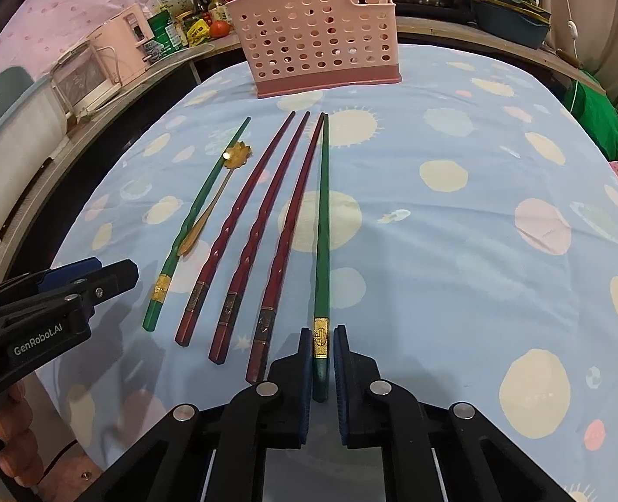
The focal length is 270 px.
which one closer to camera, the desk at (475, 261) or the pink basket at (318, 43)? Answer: The desk
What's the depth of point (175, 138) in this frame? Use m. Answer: 0.305 m
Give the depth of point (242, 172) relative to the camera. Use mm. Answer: 217 mm
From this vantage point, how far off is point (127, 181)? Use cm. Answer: 27.7 cm
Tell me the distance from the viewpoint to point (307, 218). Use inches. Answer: 6.7 in
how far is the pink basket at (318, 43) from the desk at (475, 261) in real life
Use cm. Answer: 28.2 cm
